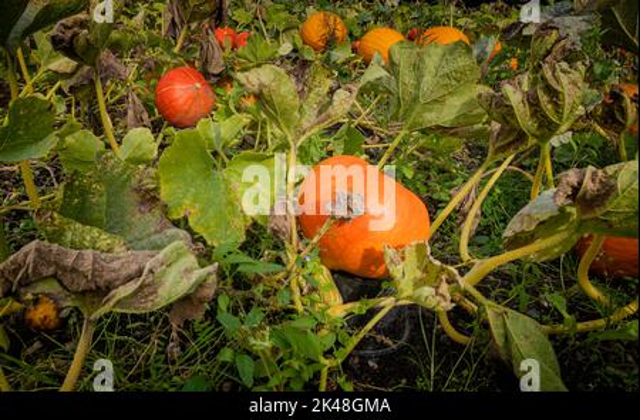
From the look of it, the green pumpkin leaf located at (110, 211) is 6 feet from the camera.
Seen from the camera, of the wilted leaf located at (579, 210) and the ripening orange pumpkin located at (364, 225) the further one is the ripening orange pumpkin.
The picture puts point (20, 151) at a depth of 6 feet.
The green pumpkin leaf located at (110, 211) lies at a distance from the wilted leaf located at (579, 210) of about 3 feet.
